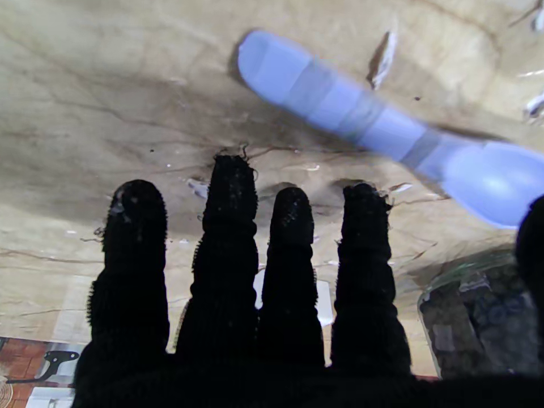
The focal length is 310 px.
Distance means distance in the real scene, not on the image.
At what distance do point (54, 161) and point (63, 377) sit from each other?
1.630 ft

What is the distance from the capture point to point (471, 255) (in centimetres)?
20.7

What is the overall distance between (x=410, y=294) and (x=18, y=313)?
35.2 centimetres

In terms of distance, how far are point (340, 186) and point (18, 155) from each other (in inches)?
5.36

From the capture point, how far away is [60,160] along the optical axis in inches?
4.89

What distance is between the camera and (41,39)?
0.282 ft

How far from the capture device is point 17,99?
10.1 centimetres

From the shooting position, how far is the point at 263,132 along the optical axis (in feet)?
0.385

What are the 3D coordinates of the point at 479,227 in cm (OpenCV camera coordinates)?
(11.8, 1.3, 17.9)

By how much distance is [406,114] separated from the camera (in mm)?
113

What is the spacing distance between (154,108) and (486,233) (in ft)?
0.626

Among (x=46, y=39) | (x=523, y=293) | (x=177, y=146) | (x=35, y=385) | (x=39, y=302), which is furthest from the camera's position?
(x=35, y=385)

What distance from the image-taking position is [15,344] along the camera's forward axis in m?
0.459

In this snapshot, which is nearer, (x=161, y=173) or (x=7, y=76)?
(x=7, y=76)

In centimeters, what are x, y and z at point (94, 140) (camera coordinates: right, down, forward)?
(-6.8, -2.4, 11.7)

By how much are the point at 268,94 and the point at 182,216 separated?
0.084 m

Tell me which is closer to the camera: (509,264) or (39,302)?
(509,264)

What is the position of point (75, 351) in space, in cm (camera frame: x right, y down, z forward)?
(-31.8, 23.7, 48.9)

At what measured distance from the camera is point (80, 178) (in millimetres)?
133

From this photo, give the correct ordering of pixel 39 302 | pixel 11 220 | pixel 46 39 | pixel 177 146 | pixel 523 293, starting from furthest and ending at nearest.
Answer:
pixel 39 302
pixel 523 293
pixel 11 220
pixel 177 146
pixel 46 39

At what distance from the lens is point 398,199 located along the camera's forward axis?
0.505 feet

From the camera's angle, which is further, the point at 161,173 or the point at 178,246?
the point at 178,246

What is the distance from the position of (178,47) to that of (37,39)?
4.0 centimetres
